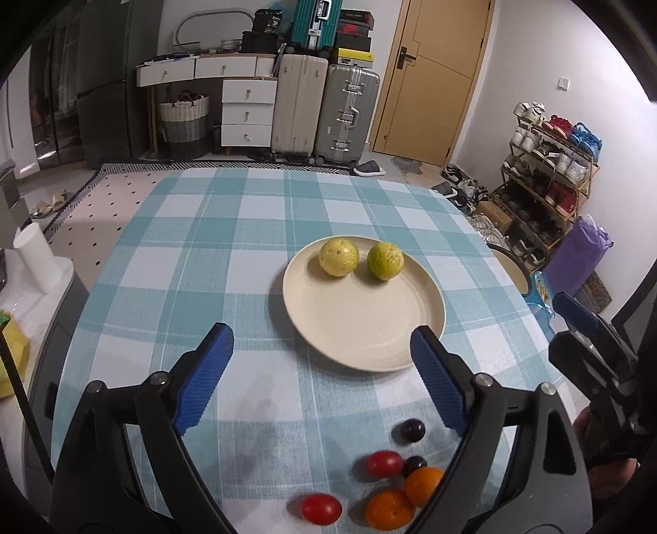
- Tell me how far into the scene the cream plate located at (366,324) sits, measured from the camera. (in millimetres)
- 330mm
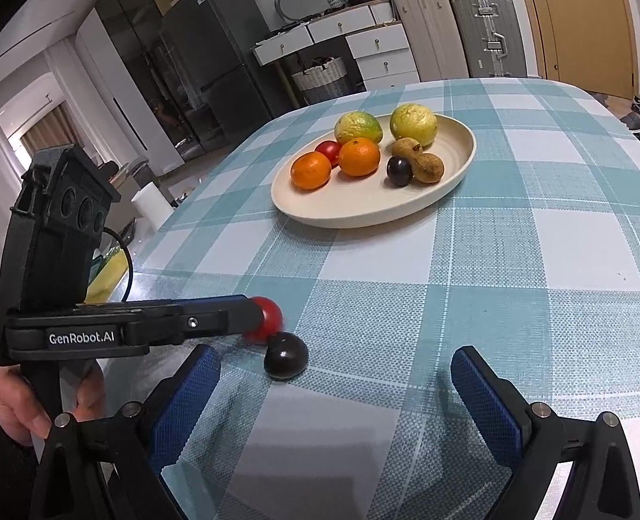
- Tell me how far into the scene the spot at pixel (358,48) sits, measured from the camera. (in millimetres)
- 1490mm
